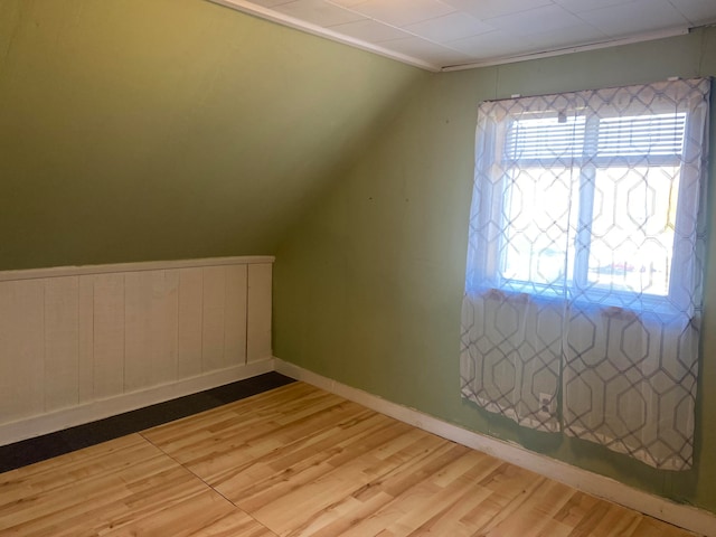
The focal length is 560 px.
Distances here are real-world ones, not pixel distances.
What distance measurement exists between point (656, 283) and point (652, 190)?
0.41m

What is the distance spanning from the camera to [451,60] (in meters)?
2.95

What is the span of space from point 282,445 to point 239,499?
566mm

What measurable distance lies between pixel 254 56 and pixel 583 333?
1.99 meters

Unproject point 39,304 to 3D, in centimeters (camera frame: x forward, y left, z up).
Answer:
(309, 177, -20)

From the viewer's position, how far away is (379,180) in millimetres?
3477

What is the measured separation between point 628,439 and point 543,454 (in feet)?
1.53

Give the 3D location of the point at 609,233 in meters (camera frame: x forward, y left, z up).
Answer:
(2.53, -1.14, 0.16)

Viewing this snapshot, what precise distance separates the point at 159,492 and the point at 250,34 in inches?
83.4

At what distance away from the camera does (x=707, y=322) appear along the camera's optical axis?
2357 mm

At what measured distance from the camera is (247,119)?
278 centimetres

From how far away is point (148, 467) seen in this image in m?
2.85

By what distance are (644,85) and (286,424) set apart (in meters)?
2.63

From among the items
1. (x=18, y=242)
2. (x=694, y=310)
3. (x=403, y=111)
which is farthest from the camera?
(x=403, y=111)

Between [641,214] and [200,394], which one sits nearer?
[641,214]

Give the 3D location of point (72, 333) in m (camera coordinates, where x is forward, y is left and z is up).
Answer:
(3.24, 1.67, -0.38)

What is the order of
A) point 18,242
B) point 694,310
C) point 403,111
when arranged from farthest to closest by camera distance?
point 403,111, point 18,242, point 694,310

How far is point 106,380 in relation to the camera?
3.42 m

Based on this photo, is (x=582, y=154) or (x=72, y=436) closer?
(x=582, y=154)

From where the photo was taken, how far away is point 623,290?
8.26ft

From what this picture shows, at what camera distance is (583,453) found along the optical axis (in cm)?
274

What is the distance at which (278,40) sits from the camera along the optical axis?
2414 millimetres

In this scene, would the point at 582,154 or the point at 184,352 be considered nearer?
the point at 582,154
